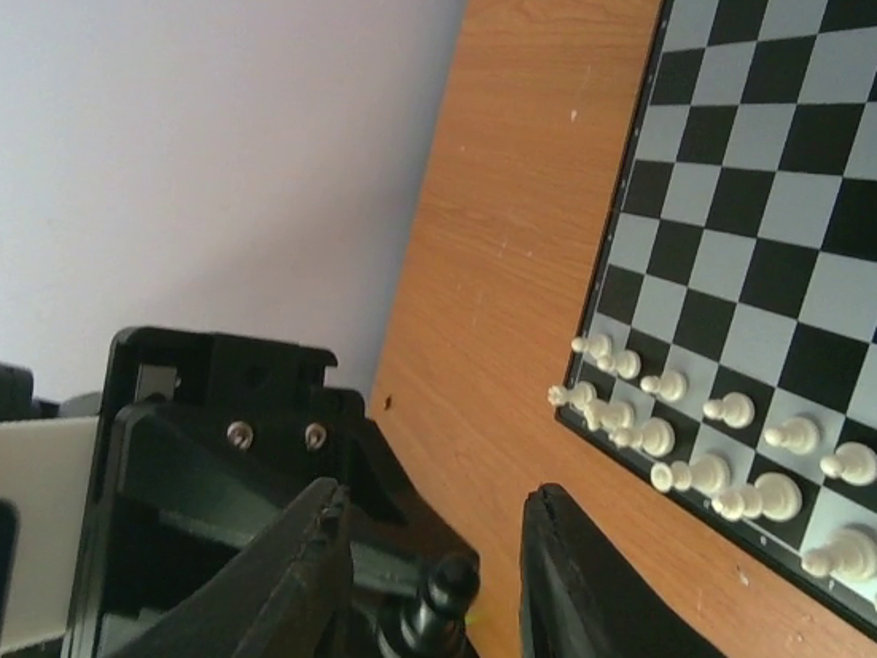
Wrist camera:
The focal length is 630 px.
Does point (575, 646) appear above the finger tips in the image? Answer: No.
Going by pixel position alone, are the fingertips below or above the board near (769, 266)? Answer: Below.
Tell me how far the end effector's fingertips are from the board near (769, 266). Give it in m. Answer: 0.254 meters.
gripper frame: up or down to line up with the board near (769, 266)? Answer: Down.
